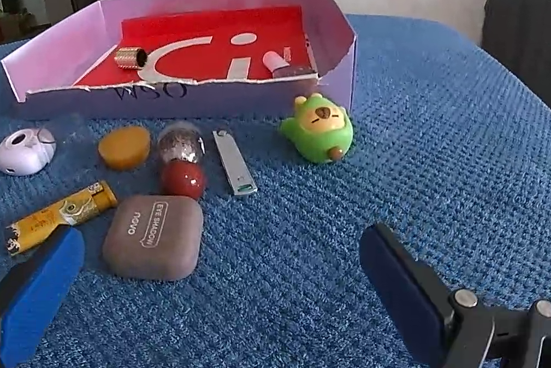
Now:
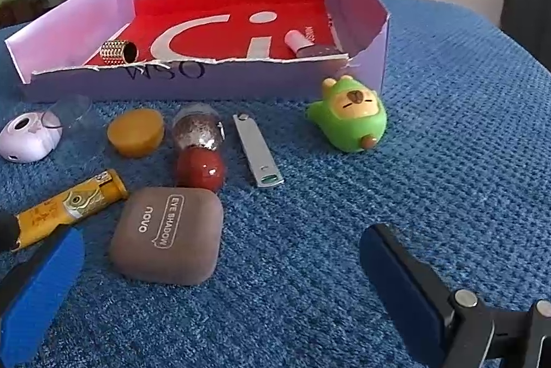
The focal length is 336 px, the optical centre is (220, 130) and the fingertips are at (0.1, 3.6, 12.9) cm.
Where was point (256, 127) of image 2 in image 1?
[234, 141]
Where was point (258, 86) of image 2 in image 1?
[236, 104]
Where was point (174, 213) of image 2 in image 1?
[159, 217]
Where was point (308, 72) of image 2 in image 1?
[282, 91]
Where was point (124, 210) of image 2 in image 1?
[114, 216]
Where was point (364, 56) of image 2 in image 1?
[333, 75]
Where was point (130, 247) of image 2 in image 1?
[120, 248]
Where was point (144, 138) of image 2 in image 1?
[132, 153]
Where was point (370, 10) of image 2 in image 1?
[341, 32]
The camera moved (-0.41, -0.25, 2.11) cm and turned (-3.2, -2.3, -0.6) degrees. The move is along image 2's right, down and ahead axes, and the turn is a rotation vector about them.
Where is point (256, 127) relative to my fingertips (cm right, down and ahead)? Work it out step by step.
In image 1: (234, 141)
Lens distortion: small
Corrected for the turn = (234, 141) rotated by (3.2, 2.3, 0.6) degrees = (248, 122)
Disparity in x = 248 - 256 = -8 px, too small to triangulate
Depth ≈ 20.7 cm
Right of the camera = (x - centre x) * depth / focal length = (256 - 220) * 20.7 / 336 = 2.2 cm
Down from the camera = (y - centre y) * depth / focal length = (127 - 130) * 20.7 / 336 = -0.2 cm
From the fingertips = (right, down, depth) - fingertips = (2.2, -0.2, 20.7) - (0.1, 3.6, 12.9) = (2.1, -3.8, 7.8) cm
Between the fingers? no
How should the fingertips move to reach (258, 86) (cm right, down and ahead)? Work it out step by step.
In image 1: (236, 104)
Lens distortion: small
Corrected for the turn = (236, 104) rotated by (3.2, 2.3, 0.6) degrees = (250, 85)
Disparity in x = 250 - 258 = -8 px, too small to triangulate
Depth ≈ 23.3 cm
Right of the camera = (x - centre x) * depth / focal length = (258 - 220) * 23.3 / 336 = 2.6 cm
Down from the camera = (y - centre y) * depth / focal length = (86 - 130) * 23.3 / 336 = -3.1 cm
From the fingertips = (right, down, depth) - fingertips = (2.6, -3.1, 23.3) - (0.1, 3.6, 12.9) = (2.5, -6.7, 10.4) cm
Between the fingers? no
